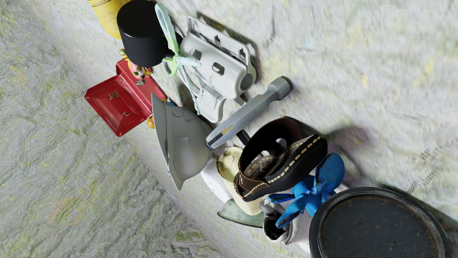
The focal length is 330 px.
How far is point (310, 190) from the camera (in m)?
0.422
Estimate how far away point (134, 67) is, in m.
0.787
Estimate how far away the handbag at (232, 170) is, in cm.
69.6
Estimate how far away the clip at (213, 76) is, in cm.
48.3
